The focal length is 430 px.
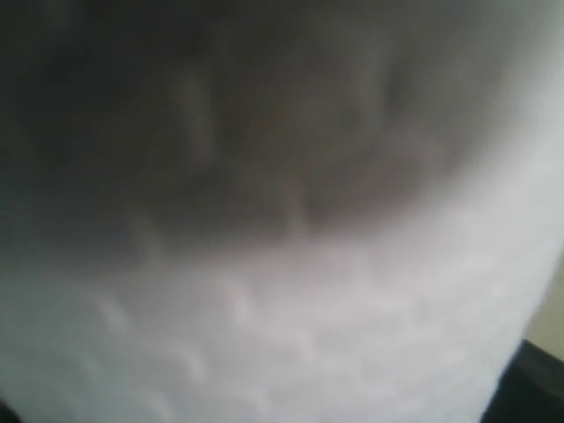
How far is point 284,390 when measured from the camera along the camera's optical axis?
0.055 m

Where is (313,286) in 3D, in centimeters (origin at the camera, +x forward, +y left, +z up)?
(4.9, -0.4, -1.1)

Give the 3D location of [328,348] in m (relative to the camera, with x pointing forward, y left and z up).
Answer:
(0.053, -0.006, -0.019)

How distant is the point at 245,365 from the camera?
52mm

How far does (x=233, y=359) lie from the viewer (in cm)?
5.2

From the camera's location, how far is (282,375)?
0.054 m

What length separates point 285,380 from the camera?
54mm

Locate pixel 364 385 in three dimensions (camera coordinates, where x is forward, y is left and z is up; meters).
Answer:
(0.058, -0.011, -0.025)

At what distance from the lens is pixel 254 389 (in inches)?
2.12

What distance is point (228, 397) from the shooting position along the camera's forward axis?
0.054 m

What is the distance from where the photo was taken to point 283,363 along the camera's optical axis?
53 millimetres

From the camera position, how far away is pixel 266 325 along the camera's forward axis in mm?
51
